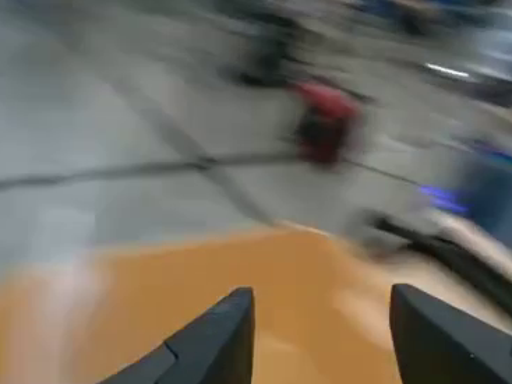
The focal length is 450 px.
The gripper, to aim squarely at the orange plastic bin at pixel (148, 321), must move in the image down.
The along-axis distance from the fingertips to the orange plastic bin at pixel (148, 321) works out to 20.5cm.
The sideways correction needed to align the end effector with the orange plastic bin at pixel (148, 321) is 10.9cm to the left.
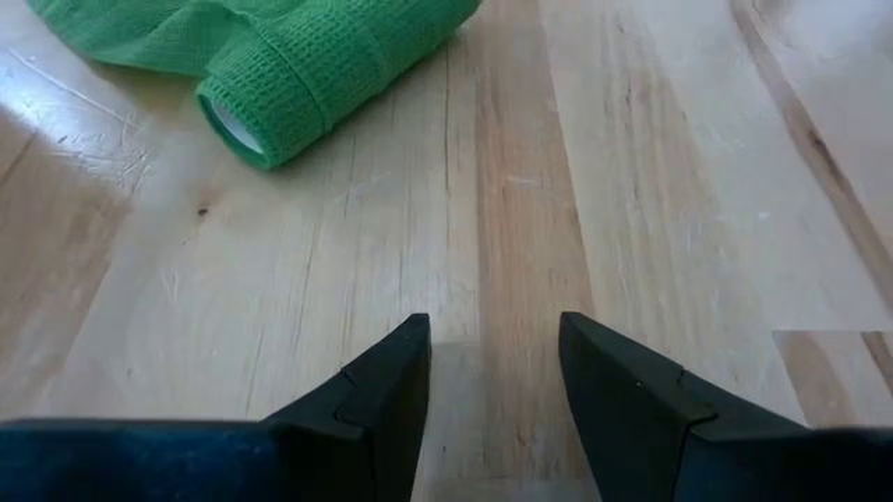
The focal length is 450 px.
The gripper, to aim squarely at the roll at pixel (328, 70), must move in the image up.
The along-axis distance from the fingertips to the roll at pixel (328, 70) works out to 4.7cm.
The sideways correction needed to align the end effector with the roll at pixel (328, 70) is 4.6cm to the left.
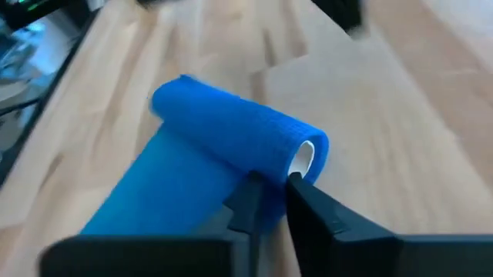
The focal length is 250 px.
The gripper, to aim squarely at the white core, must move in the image up.
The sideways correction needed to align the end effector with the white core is 1.3cm to the right.
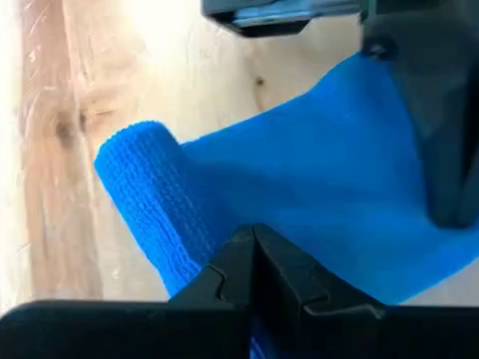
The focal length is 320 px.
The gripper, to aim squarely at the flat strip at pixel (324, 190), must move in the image up.
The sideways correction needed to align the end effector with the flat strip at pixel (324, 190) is 2.6cm to the right.
